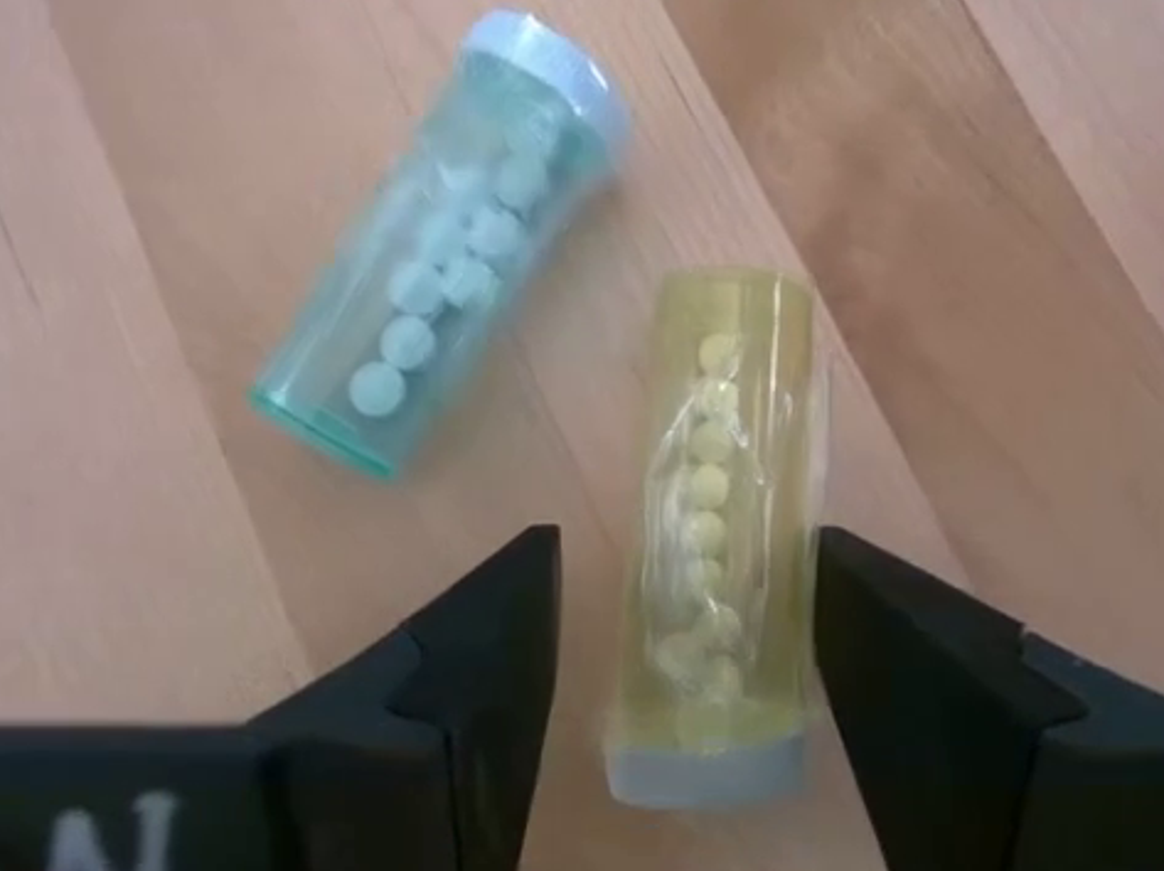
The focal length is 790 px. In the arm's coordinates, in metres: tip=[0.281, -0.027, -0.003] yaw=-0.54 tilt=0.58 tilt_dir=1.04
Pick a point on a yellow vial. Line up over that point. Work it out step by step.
Yellow vial: pixel (712, 552)
Going straight down, the gripper lands at: (697, 572)
Gap right in the image: about 0.002 m
Gap up in the image: about 0.002 m
Image right, in the arm's axes = (cos(yaw), sin(yaw)) = (cos(-0.54), sin(-0.54)) = (0.858, -0.514)
Image up, in the arm's axes = (-sin(yaw), cos(yaw)) = (0.514, 0.858)
Move = gap right * image right + gap up * image up = 0.002 * (0.858, -0.514) + 0.002 * (0.514, 0.858) = (0.003, 0.001) m
Goal = tip + move = (0.281, -0.027) + (0.003, 0.001) = (0.284, -0.026) m
Length of the move = sqrt(0.003^2 + 0.001^2) = 0.003 m
Lined up to begin with (within 0.02 m)? 0.003 < 0.02, so yes
